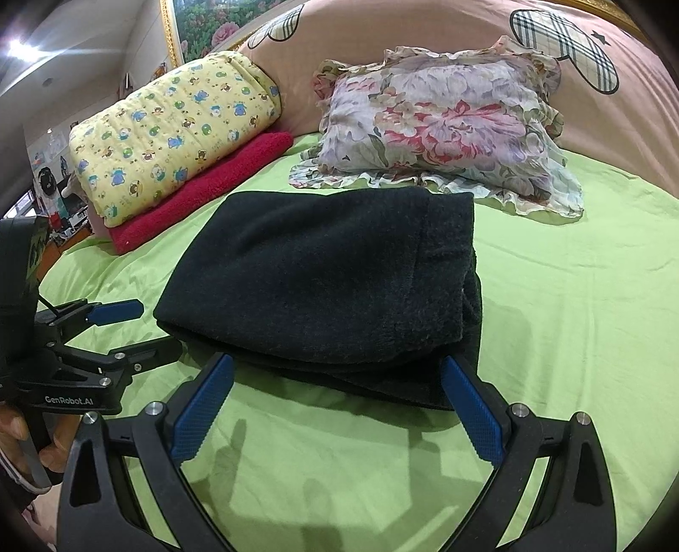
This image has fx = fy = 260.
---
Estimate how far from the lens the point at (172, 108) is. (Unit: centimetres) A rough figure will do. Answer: Around 38 centimeters.
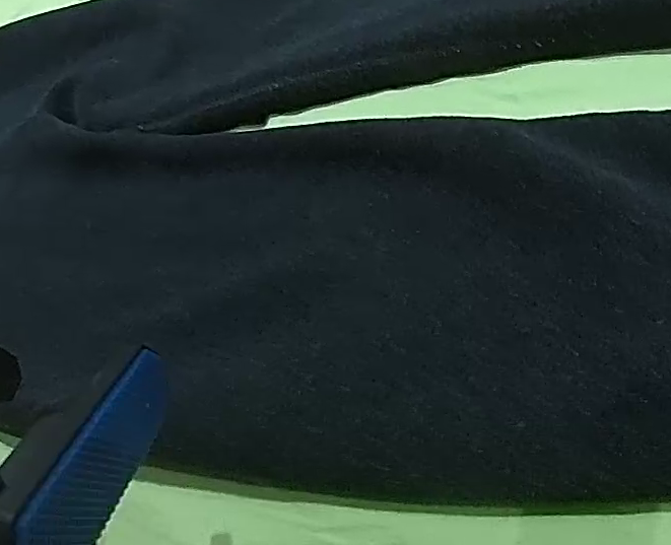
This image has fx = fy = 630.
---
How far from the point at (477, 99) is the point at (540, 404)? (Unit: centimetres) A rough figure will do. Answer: ~13 centimeters
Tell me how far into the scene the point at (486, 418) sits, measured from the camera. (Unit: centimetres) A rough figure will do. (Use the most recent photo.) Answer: Maybe 14 centimeters.
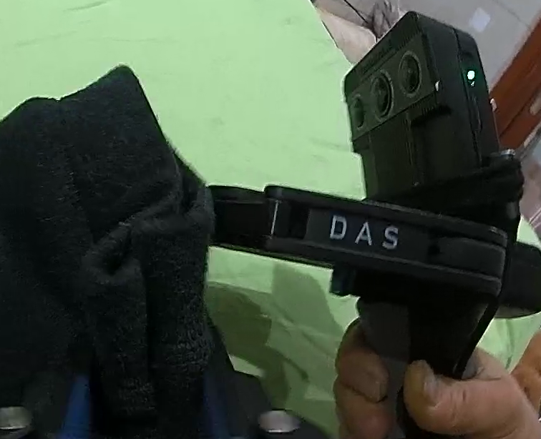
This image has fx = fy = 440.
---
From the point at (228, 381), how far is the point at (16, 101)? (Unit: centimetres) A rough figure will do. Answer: About 28 centimeters, straight-line.
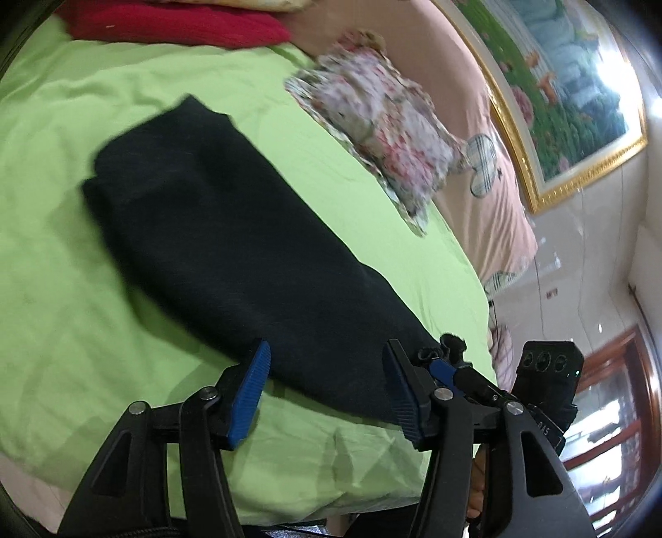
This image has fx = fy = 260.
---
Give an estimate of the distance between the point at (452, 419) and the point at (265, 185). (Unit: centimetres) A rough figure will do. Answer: I'd say 18 centimeters.
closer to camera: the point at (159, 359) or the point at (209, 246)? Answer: The point at (159, 359) is closer.
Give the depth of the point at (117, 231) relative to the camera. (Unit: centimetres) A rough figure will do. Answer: Approximately 9 centimeters.
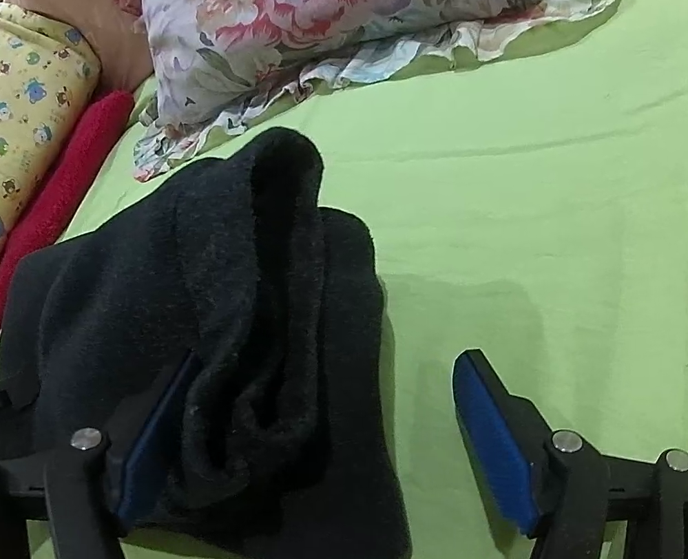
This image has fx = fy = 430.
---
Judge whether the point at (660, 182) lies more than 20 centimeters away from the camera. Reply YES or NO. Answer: NO
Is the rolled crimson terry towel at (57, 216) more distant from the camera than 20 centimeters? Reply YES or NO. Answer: YES
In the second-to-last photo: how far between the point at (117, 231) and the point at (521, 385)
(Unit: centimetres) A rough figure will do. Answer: It comes to 34 centimeters.
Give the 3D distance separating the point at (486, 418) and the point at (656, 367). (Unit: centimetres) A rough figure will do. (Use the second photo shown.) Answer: I'd say 4 centimeters.
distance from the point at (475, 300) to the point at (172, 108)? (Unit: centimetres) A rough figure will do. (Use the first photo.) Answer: I'd say 62 centimeters.
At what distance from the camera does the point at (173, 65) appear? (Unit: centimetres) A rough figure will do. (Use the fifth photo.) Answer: Around 33 centimeters.
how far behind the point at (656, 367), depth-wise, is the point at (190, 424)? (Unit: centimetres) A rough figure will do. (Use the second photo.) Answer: 4 centimeters behind.
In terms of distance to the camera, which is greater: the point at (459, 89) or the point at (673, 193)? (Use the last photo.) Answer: The point at (459, 89) is the more distant one.
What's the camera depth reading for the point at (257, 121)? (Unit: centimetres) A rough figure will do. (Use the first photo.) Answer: It's 49 centimeters away.
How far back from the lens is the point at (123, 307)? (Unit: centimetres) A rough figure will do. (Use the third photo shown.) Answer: The depth is 9 centimeters.
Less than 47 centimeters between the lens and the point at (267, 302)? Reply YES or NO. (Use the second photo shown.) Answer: YES
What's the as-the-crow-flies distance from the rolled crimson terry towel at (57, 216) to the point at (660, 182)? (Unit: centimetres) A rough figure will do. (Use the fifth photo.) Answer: roughly 56 centimeters
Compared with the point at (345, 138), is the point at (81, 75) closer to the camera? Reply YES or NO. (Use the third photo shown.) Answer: YES
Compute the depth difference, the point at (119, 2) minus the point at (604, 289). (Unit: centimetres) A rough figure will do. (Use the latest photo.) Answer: The point at (119, 2) is 28 centimeters farther back.
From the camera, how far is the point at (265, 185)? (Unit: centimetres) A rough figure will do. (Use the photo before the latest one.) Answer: 17 centimeters, roughly.
